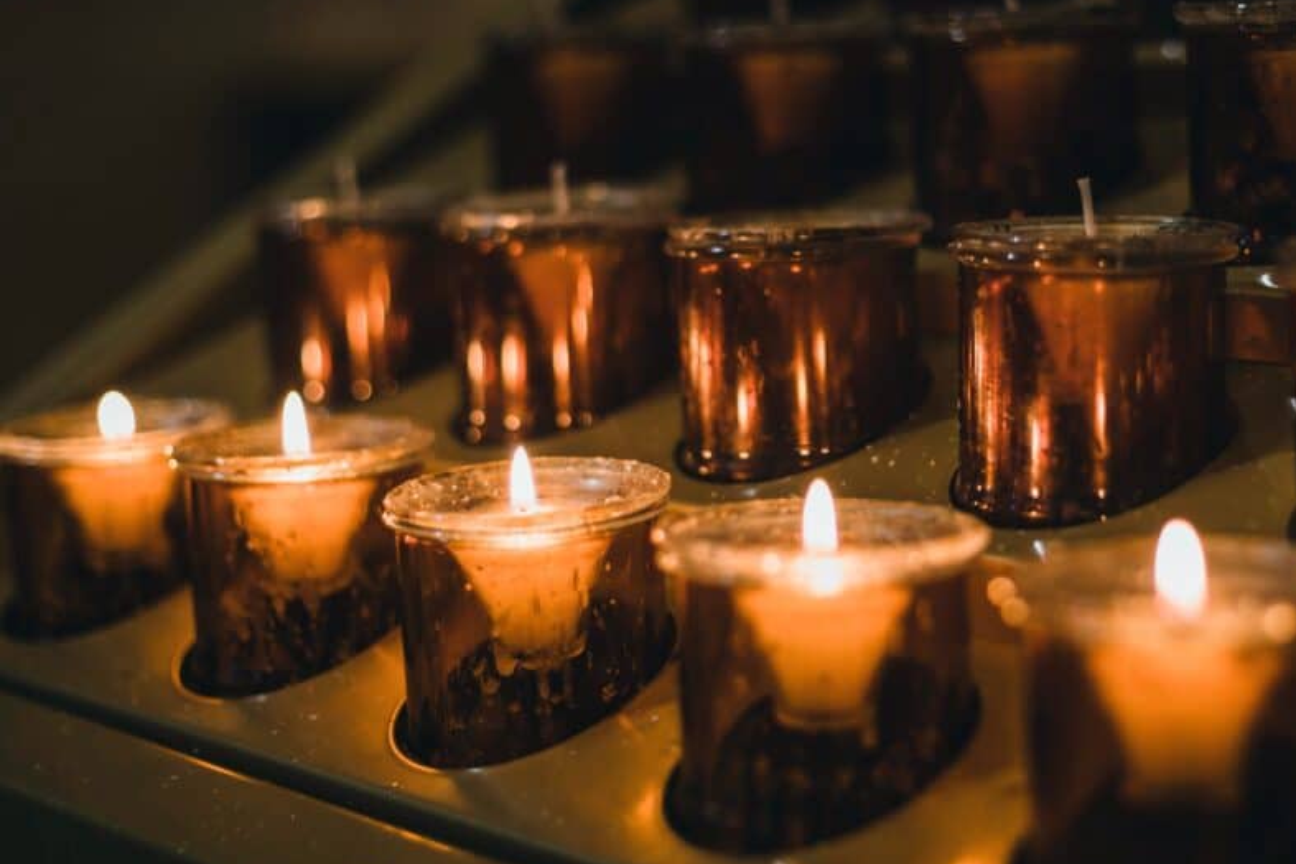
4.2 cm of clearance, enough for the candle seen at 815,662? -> no
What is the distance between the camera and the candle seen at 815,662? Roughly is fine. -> 53 cm
